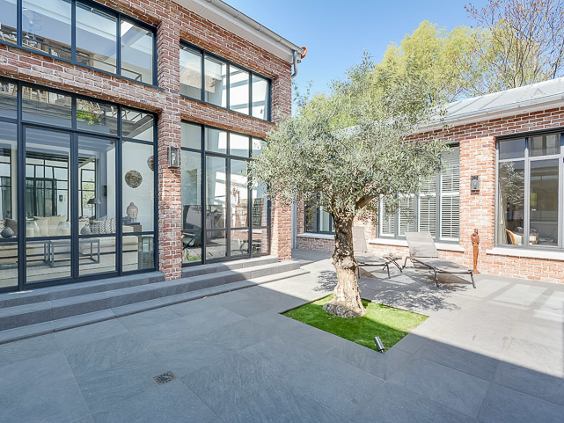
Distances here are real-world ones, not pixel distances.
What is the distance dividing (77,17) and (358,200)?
17.0 feet

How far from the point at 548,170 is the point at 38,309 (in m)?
9.44

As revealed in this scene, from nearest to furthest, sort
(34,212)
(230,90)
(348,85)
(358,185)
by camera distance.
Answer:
1. (358,185)
2. (34,212)
3. (348,85)
4. (230,90)

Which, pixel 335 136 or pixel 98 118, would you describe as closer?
pixel 335 136

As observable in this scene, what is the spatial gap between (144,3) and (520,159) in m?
8.21

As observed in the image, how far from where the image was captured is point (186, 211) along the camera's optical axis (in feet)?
19.0

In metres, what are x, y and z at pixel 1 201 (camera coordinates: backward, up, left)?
(-4.09, 0.14, 3.95)

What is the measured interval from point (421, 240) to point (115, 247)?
656cm

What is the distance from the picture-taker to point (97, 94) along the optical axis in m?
4.55

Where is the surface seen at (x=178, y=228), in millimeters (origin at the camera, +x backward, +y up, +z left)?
(-5388, -314, 1942)

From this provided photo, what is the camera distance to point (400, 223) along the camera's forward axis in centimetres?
835

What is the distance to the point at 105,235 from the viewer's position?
15.9 ft

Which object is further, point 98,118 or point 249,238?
point 249,238

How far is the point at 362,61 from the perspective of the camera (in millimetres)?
4777

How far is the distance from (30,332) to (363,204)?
4439 millimetres

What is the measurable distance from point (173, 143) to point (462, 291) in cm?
606

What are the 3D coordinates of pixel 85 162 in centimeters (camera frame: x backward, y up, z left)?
(-469, 80, 318)

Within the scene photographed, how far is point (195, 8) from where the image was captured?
5.41 meters

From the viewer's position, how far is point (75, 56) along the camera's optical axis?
4521 mm

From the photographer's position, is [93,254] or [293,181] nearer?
[293,181]

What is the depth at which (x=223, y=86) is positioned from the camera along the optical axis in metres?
6.27

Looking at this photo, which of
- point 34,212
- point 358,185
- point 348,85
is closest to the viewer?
point 358,185

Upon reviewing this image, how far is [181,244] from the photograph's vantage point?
5.53 metres
